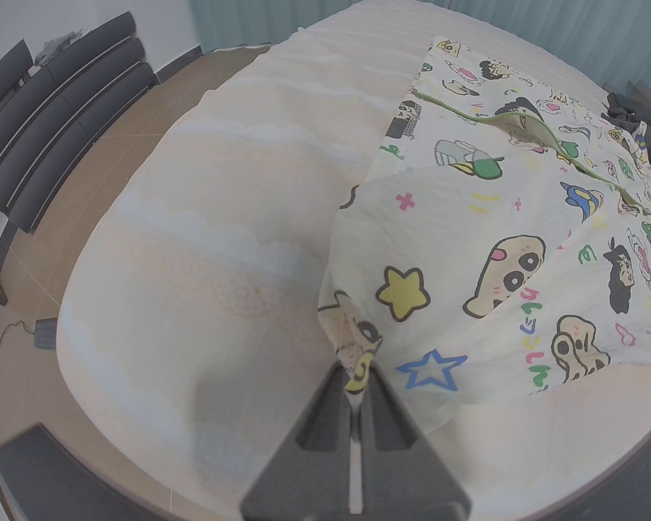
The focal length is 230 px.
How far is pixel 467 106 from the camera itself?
146 mm

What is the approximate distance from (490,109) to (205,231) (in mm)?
233

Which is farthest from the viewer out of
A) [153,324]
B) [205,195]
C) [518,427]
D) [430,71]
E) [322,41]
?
[322,41]

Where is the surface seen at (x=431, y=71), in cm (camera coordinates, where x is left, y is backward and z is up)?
(-10.8, -17.7, 20.1)

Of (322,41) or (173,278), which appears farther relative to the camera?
(322,41)

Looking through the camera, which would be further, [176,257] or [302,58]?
[302,58]

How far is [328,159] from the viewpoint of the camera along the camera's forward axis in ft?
0.392

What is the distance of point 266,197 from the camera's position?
115 mm

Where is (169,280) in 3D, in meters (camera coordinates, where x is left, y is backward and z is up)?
(0.075, -0.099, -0.010)

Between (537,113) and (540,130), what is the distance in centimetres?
2.3

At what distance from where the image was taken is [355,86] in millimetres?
160

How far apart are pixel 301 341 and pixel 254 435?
0.043m

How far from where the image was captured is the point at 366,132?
5.04 inches

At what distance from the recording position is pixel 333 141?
0.408ft

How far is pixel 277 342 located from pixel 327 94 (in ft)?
0.576

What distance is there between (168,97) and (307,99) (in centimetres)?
146.5

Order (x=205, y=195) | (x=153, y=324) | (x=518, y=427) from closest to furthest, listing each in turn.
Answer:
(x=518, y=427)
(x=153, y=324)
(x=205, y=195)

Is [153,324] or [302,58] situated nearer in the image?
[153,324]

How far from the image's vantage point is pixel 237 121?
0.464 ft

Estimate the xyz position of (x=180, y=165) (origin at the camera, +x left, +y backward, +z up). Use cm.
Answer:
(9.5, -12.7, 5.9)

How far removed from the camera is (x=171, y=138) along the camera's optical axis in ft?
0.462

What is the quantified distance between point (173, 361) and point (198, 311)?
2.4 centimetres

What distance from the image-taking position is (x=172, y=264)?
10.3 cm
